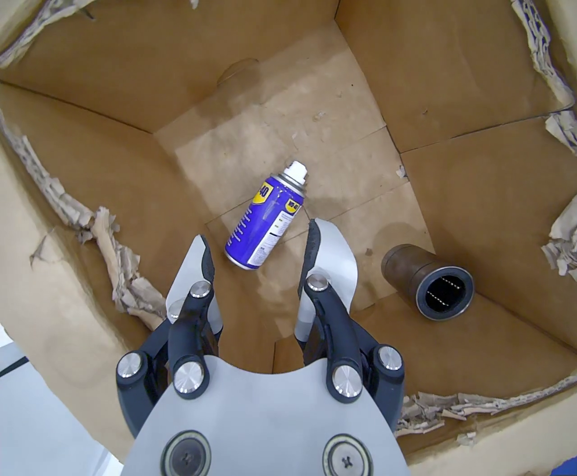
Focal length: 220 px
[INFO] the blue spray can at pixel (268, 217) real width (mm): 43
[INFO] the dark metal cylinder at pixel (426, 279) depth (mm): 174
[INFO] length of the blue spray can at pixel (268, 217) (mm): 117
